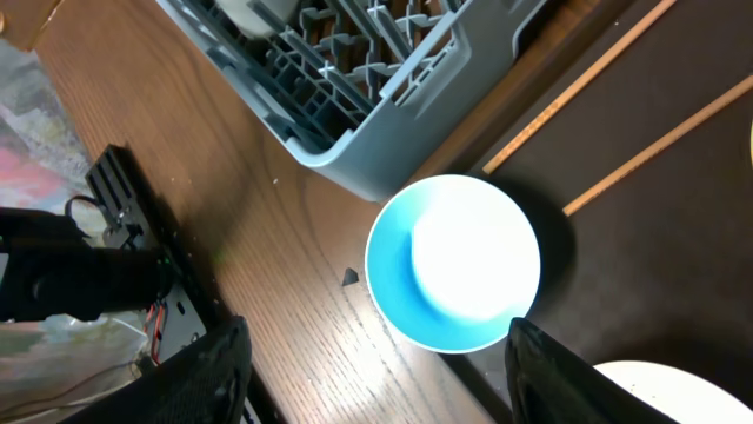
Would the blue bowl at (455, 198) remain out ahead of the end effector after it moves 9 centimeters forward? (yes/no) -> Yes.
Lateral offset, tool tip to the blue bowl at (455, 198) (cm)? Digits only. Count right as positive. -> 6.0
